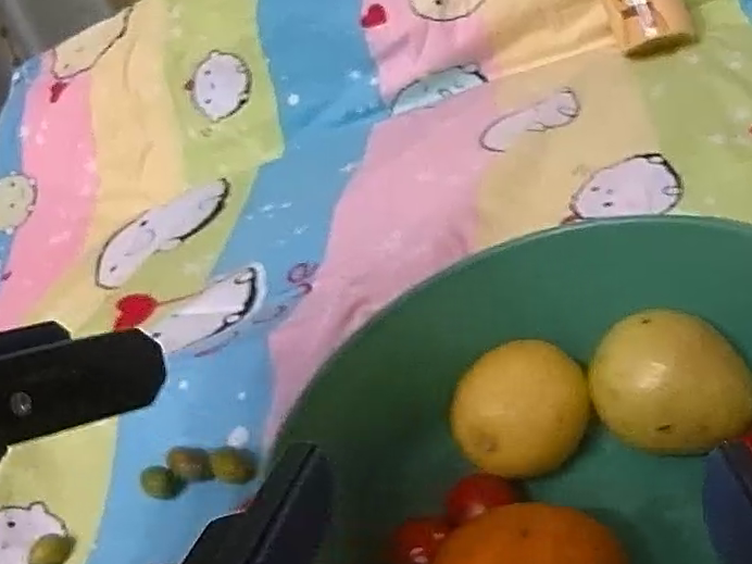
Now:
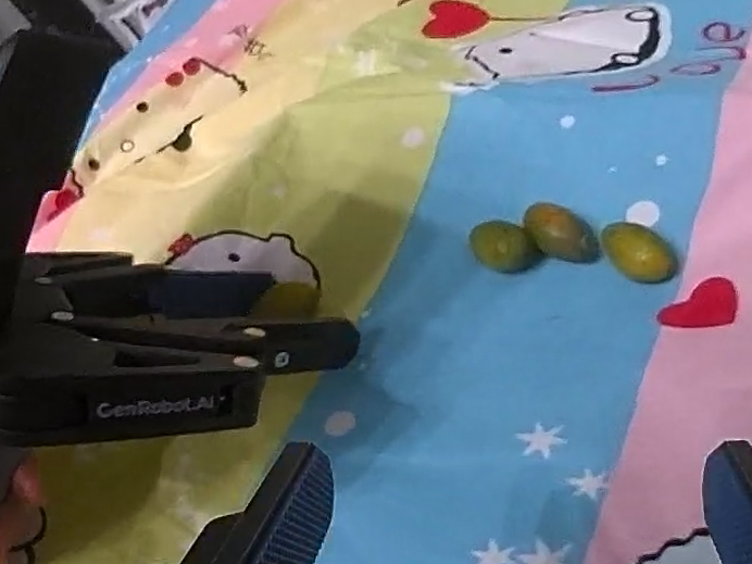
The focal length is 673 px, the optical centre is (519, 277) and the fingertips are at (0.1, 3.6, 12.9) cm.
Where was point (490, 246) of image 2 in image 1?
[150, 484]
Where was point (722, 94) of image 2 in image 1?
[271, 335]
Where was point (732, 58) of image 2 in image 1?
[300, 294]
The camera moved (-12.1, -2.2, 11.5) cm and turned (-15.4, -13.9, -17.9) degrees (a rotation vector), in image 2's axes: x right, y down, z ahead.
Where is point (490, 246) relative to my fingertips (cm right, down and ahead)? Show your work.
Same point in image 1: (150, 484)
Lens distortion: too large to triangulate
Depth: about 25.9 cm
Right of the camera = (x - centre x) * depth / focal length = (490 - 519) * 25.9 / 673 = -1.1 cm
Down from the camera = (y - centre y) * depth / focal length = (246 - 277) * 25.9 / 673 = -1.2 cm
From the fingertips = (right, down, depth) - fingertips = (-1.1, -1.2, 25.9) - (0.1, 3.6, 12.9) = (-1.2, -4.8, 13.0) cm
Would the fingertips close on that exact spot? no
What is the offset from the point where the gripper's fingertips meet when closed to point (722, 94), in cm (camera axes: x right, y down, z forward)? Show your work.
Same point in image 1: (271, 335)
Lens distortion: too large to triangulate
Depth: about 25.7 cm
Right of the camera: about 8.2 cm
Down from the camera: about -7.4 cm
From the fingertips = (right, down, depth) - fingertips = (8.2, -7.4, 25.7) - (0.1, 3.6, 12.9) = (8.1, -11.0, 12.8) cm
Would the fingertips close on that exact spot? no
